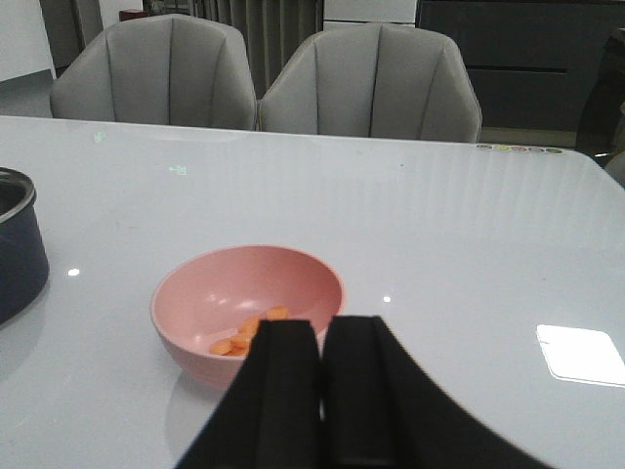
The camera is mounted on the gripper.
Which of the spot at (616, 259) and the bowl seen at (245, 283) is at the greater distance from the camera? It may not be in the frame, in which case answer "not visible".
the spot at (616, 259)
